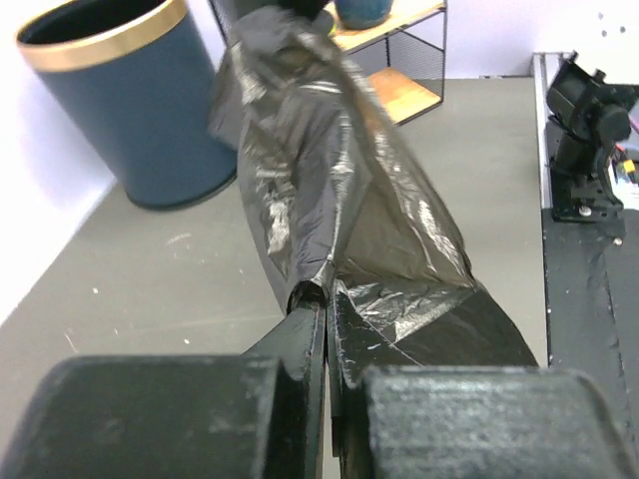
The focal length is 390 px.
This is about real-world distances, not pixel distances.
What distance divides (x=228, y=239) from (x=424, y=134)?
359 millimetres

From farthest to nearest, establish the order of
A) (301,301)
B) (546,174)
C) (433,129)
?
(433,129)
(546,174)
(301,301)

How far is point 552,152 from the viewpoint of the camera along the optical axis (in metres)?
0.557

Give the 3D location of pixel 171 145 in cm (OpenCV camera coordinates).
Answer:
(-22.1, -13.7, 56.0)

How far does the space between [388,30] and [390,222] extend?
0.470 meters

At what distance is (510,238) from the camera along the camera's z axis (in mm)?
487

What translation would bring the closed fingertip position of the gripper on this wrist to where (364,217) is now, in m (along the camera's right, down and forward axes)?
(0.017, -0.029, 0.024)

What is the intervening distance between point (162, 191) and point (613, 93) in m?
0.601

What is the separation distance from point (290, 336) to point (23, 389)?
21.91 inches

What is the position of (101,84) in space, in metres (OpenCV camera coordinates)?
(-0.273, -0.191, 0.471)

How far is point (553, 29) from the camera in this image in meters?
0.687

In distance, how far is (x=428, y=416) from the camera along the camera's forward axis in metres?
0.031

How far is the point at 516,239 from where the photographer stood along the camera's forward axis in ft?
1.590

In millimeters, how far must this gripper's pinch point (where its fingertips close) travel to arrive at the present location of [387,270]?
37

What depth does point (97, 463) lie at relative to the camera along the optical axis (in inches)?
1.15

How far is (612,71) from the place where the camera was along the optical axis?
15.66 inches

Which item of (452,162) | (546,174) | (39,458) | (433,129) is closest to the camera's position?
(39,458)

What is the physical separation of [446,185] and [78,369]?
57.2cm

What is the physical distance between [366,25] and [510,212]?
12.77 inches

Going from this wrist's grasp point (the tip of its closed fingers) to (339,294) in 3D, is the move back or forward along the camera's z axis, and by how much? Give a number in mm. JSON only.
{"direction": "back", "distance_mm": 22}

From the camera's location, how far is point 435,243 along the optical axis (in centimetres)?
17.3

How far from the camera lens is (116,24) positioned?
23.71 inches

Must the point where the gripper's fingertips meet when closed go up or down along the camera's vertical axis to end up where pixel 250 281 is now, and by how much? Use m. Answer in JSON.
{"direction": "down", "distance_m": 0.036}

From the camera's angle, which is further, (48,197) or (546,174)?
(48,197)

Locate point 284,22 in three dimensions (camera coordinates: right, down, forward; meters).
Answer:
(-0.026, -0.137, 0.243)

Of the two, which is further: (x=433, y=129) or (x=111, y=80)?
(x=433, y=129)

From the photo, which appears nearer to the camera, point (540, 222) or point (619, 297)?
point (619, 297)
